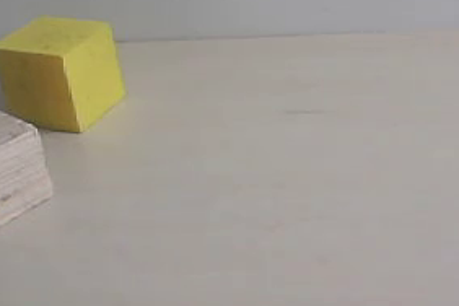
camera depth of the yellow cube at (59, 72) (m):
0.545
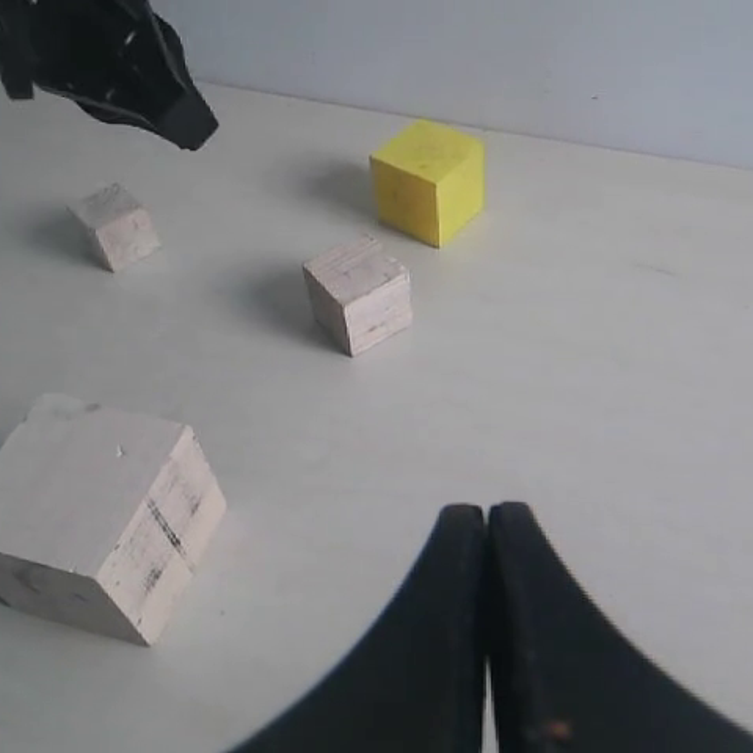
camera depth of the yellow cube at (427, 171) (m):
0.541
